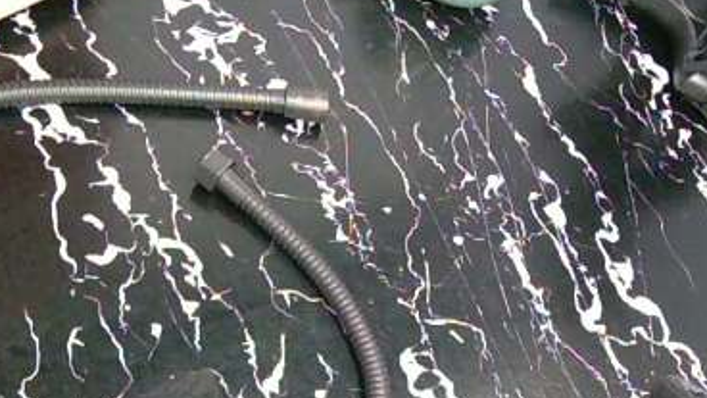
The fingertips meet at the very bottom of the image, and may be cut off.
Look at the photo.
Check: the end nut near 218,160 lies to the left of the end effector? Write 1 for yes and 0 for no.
1
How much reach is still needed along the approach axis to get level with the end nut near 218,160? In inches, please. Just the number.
9.4
